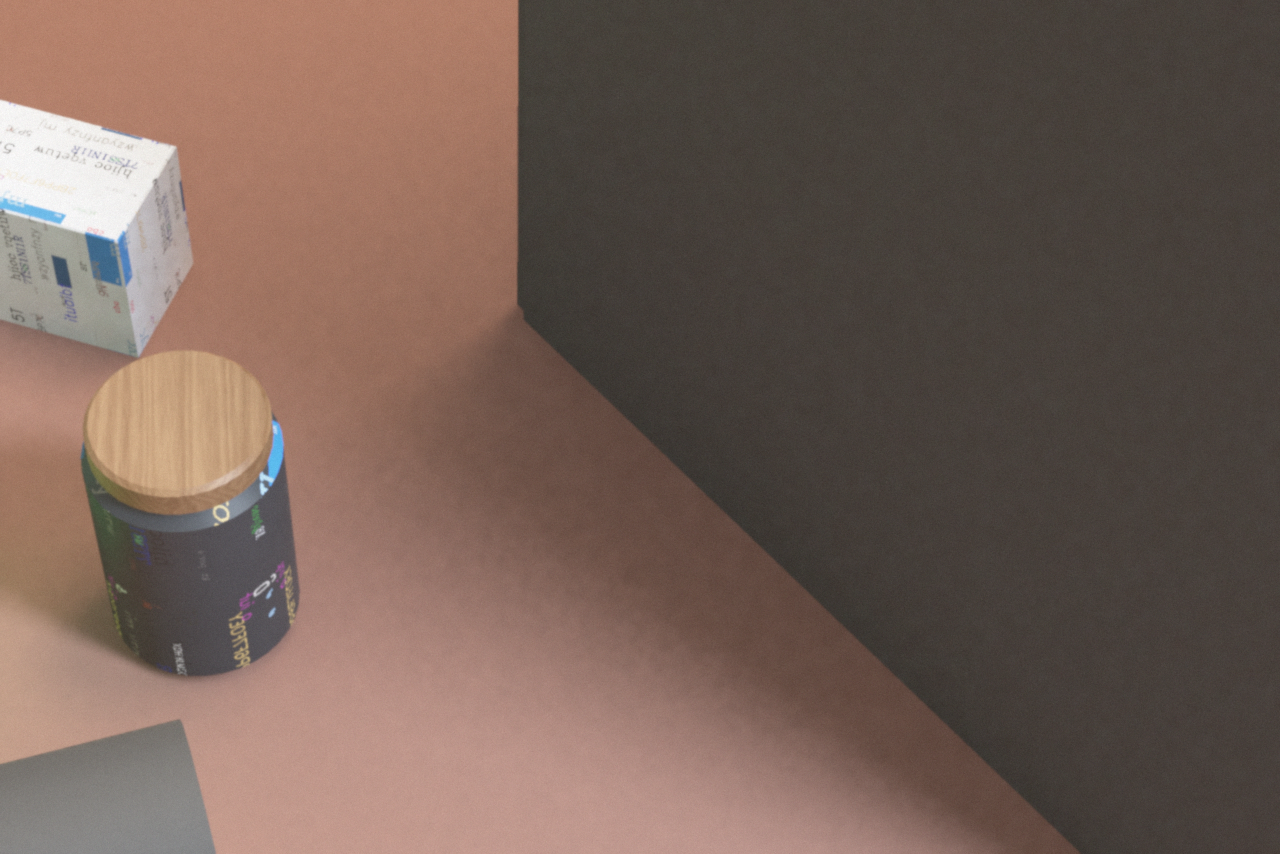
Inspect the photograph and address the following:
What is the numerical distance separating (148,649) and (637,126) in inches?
11.35

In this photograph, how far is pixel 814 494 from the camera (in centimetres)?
104.0

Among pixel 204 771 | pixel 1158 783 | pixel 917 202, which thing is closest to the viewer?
pixel 917 202

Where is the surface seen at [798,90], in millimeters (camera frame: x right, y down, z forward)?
(56, -118, 900)

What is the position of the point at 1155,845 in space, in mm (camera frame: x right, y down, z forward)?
(194, 158, 967)

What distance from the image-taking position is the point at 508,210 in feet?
3.995

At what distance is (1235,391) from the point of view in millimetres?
792

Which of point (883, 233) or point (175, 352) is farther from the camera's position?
point (175, 352)

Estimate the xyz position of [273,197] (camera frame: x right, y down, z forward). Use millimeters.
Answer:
(-174, -109, 1217)

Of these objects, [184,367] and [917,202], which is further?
[184,367]

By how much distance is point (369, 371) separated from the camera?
1.153m

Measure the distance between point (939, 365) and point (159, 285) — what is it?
402 millimetres

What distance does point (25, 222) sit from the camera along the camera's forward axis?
110.1cm

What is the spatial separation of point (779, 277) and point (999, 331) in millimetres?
123

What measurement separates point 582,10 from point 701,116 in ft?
0.231

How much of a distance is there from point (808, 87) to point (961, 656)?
0.817 ft

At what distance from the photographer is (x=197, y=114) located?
4.097 feet

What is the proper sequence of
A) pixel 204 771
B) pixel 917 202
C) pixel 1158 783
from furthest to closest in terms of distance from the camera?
pixel 204 771 → pixel 1158 783 → pixel 917 202

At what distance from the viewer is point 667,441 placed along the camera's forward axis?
44.15 inches

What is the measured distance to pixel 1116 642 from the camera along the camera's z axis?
917 mm

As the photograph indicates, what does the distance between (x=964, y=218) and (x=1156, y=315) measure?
0.084 meters

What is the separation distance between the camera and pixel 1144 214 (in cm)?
78.3
